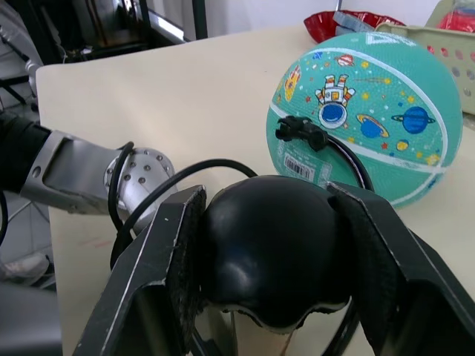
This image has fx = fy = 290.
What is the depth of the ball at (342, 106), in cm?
21.3
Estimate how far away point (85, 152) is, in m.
0.239
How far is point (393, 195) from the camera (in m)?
0.202
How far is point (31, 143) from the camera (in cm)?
21.7
